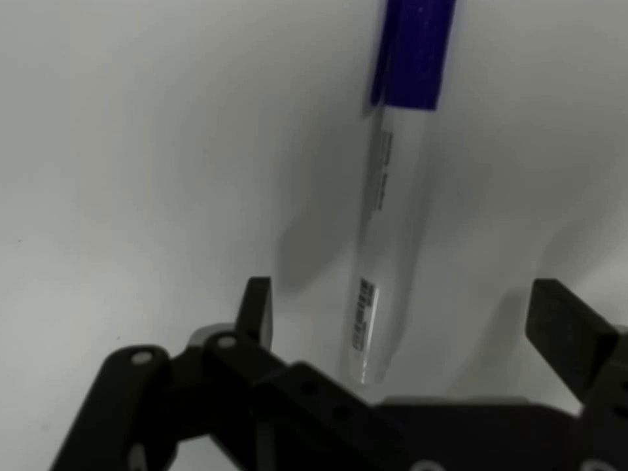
Q: camera to pixel [550, 436] distance pls
Round it.
A: 9 centimeters
Q: Estimate depth: the marker near [396, 197]. Round it.
A: 15 centimeters
Q: What's the distance from my viewpoint to pixel [182, 321]? Round it.
A: 18 centimeters
Q: Need depth of pixel [205, 32] from the camera. Round it.
A: 15 centimeters
Q: Pixel [134, 248] — depth? Round it.
A: 17 centimeters
Q: How long would a straight line from the marker near [396, 197] to pixel [426, 246] be? Round it.
A: 3 centimeters
Q: Roughly how far is pixel [550, 436] from pixel [134, 248] in the actual scene? Round it.
A: 14 centimeters
Q: I need the actual distance from pixel [488, 129] to pixel [182, 321], not the on-screen one. Round it.
A: 12 centimeters
